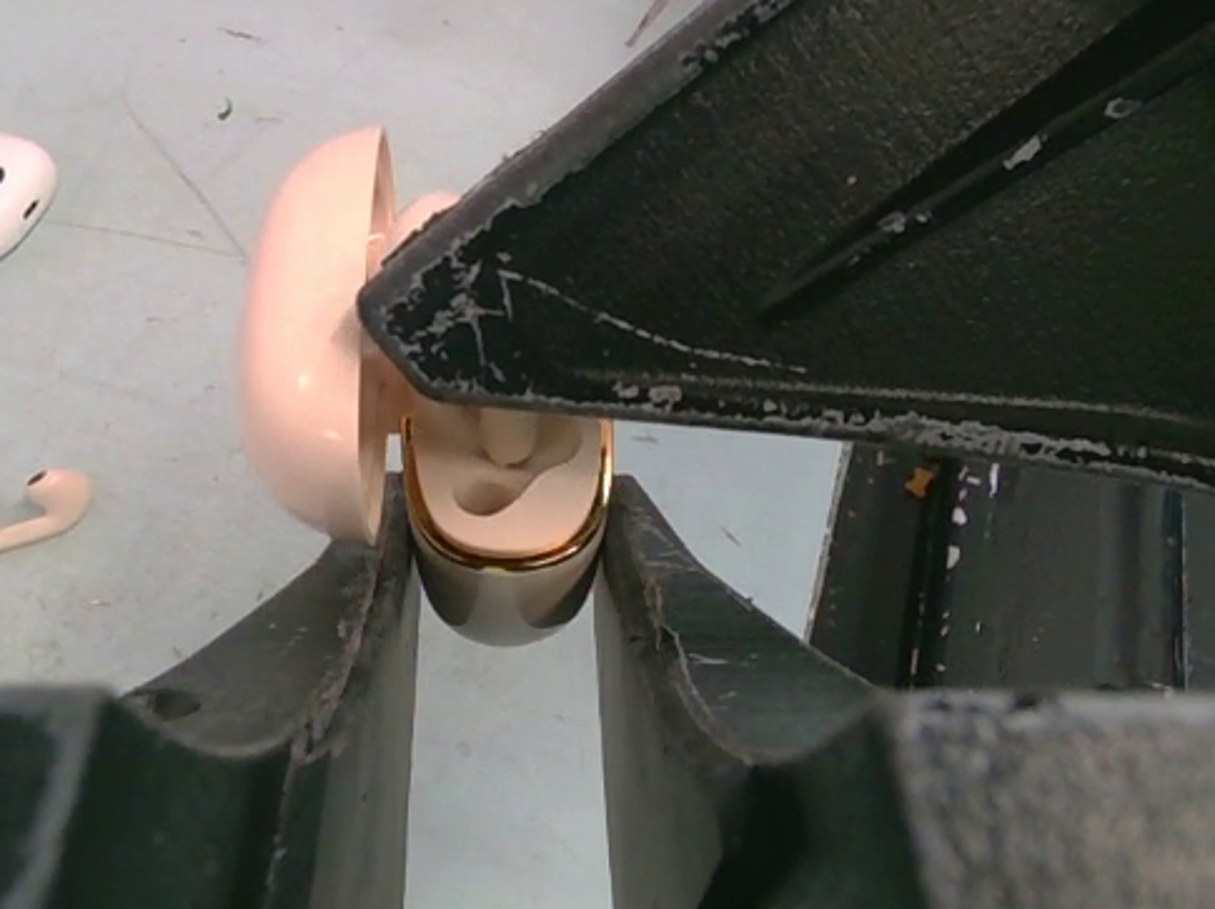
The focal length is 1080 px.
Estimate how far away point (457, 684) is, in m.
0.28
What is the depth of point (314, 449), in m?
0.10
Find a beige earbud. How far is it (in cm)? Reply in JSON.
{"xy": [61, 489], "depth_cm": 31.0}
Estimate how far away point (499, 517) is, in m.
0.11
